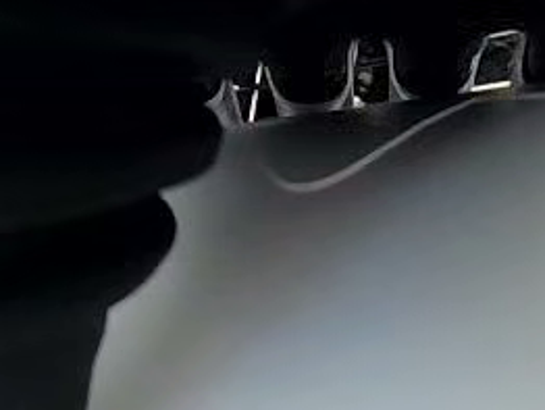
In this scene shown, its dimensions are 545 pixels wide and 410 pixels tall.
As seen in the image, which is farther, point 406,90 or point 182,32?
point 406,90

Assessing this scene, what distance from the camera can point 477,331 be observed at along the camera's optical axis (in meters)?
0.083

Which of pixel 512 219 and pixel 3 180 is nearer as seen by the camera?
pixel 3 180

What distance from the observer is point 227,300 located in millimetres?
95

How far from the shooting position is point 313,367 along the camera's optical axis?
0.089 m

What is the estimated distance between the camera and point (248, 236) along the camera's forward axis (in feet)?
0.320

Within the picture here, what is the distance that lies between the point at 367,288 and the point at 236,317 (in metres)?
0.019

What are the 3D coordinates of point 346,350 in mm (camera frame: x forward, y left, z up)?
(88, -10, -20)

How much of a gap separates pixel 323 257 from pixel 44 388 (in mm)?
41

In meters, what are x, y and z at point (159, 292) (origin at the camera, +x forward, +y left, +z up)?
(0.097, 0.016, -0.013)

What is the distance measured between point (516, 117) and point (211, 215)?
0.048 m

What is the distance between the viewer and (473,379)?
81 millimetres

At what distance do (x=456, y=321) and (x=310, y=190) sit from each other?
0.029 m

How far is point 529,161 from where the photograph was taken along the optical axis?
3.65 inches

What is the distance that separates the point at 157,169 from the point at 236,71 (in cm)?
1.3

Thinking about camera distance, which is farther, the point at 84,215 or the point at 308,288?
the point at 308,288

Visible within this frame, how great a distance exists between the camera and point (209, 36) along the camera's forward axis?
0.194ft

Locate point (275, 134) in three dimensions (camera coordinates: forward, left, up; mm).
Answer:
(105, -1, 11)

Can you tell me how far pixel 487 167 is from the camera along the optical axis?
9.4cm

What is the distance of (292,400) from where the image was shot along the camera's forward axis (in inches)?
3.48
